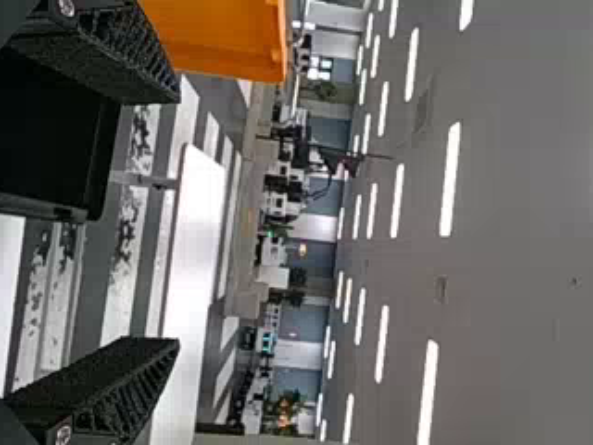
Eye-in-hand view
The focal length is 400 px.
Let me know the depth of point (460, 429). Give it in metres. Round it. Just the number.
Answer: 3.40
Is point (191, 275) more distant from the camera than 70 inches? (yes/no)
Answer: no
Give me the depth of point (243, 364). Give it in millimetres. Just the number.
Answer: 10640
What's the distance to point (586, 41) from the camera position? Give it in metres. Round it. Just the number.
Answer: 2.32
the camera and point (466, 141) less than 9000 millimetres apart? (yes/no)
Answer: yes
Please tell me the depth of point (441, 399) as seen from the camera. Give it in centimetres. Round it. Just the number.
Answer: 390
